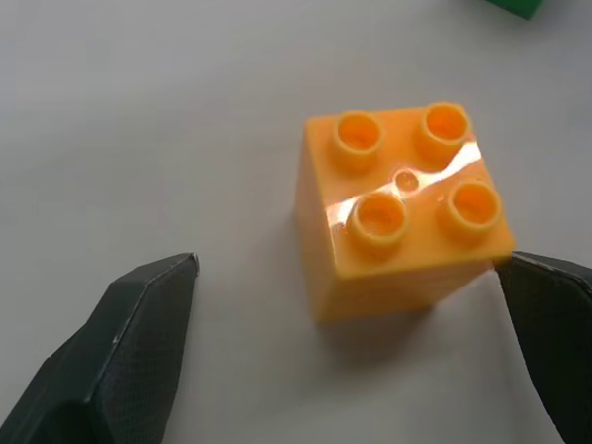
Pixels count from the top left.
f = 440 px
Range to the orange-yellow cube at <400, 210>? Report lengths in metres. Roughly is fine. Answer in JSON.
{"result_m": 0.08}

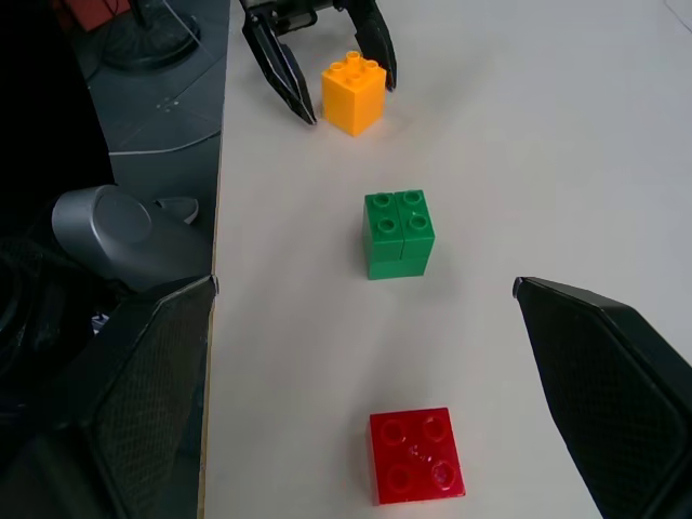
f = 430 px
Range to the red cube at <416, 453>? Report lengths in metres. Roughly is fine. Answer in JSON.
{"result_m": 0.16}

